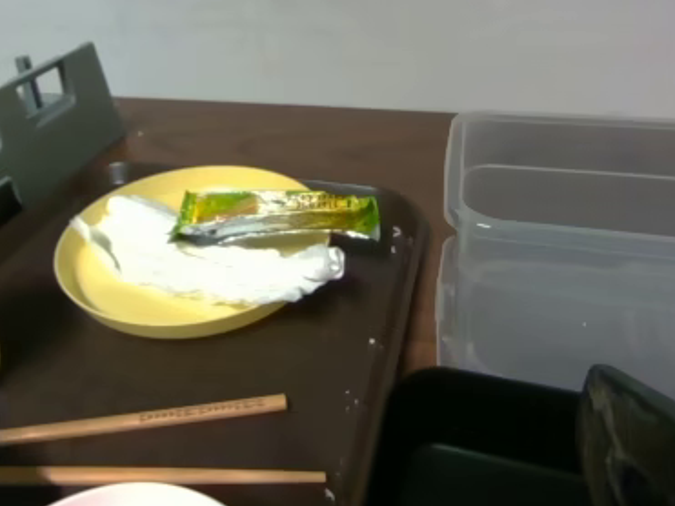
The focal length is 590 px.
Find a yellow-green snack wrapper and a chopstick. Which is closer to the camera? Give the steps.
Yellow-green snack wrapper: at (224, 213), depth ≈ 38.7 cm
Chopstick: at (270, 403), depth ≈ 29.6 cm
Comparison: 29.6 < 38.7
Closer: chopstick
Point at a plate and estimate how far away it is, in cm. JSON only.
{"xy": [135, 310], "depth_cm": 36.3}
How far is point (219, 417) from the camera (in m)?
0.292
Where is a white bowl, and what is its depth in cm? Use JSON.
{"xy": [135, 501], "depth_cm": 22.9}
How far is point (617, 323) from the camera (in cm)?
25.4
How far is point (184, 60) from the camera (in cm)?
65.3
